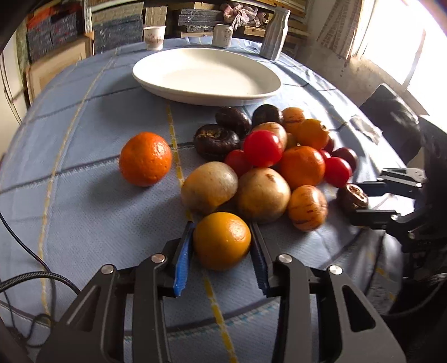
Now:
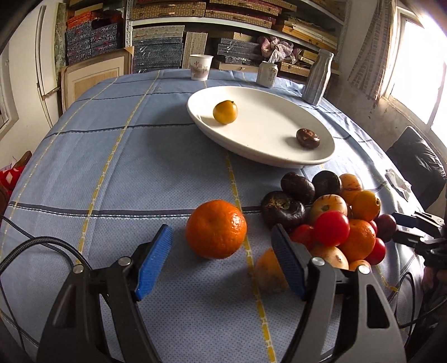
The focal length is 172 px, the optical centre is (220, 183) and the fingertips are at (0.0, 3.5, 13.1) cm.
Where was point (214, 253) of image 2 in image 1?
[140, 176]
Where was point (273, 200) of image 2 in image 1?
[203, 131]
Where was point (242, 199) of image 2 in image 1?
[179, 137]
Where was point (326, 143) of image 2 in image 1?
[271, 82]
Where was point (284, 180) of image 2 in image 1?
[217, 113]
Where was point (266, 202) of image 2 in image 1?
[197, 133]
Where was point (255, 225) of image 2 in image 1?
[190, 158]
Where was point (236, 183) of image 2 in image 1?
[174, 125]
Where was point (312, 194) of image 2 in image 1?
[246, 124]
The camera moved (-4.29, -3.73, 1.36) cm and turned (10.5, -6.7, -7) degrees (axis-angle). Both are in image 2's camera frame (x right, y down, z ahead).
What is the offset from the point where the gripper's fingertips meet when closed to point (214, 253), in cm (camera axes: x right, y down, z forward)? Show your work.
Same point in image 1: (140, 176)
Lens distortion: too large to triangulate
Depth by eye ≈ 11.4 cm
Right of the camera ≈ -0.4 cm
Down from the camera ≈ 4.9 cm
Offset = (right, down, depth) − fingertips = (-0.4, 4.9, 11.4) − (0.0, 3.5, 13.1) = (-0.4, 1.4, -1.7) cm
If I closed now, would that point be between the fingertips? yes
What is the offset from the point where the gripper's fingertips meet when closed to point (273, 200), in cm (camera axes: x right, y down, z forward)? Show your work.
Same point in image 1: (203, 131)
Lens distortion: small
Without the rotation = (203, 131) rotated by (-10.5, 6.7, 7) degrees = (228, 164)
Parallax in x = 228 − 273 = -45 px
Pixels from centre = 228 − 220 = 8 px
Depth = (focal length × move right − pixels from centre × move ahead) ÷ parallax = (172 × (-4.29) − 8 × 1.36) ÷ (-45) = (-737.88 − 10.88) ÷ (-45) = -748.76 ÷ (-45) = 16.6 cm
Right of the camera = (x − centre x) × depth ÷ focal length = (273 − 220) × 16.6 ÷ 172 = 5.1 cm
Down from the camera = (y − centre y) × depth ÷ focal length = (200 − 183) × 16.6 ÷ 172 = 1.6 cm
Offset = (right, down, depth) − fingertips = (5.1, 1.6, 16.6) − (0.0, 3.5, 13.1) = (5.1, -1.9, 3.5) cm
If I closed now, would that point be between the fingertips? no
